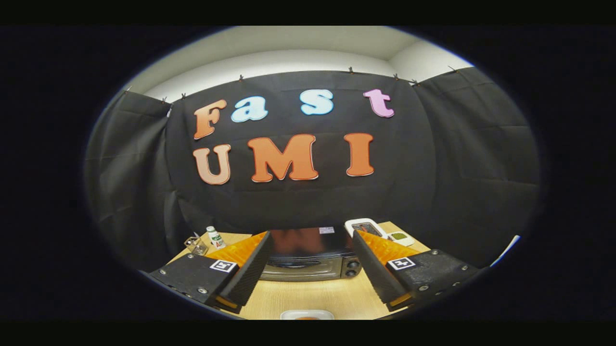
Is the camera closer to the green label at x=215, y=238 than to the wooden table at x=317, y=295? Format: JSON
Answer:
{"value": false}
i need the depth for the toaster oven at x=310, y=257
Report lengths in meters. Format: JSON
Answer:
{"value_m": 0.381}
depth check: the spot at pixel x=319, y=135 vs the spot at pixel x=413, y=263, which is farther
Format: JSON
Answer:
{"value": "spot at pixel x=319, y=135"}
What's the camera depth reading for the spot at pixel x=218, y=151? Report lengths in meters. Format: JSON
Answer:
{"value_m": 0.842}
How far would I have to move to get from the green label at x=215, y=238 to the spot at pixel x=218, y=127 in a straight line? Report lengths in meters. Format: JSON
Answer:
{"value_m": 0.747}
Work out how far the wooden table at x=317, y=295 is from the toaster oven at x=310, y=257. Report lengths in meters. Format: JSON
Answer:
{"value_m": 0.169}
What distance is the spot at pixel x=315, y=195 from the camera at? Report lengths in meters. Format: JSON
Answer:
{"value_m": 0.864}
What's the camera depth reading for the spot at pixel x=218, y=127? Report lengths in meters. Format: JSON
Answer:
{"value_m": 0.821}
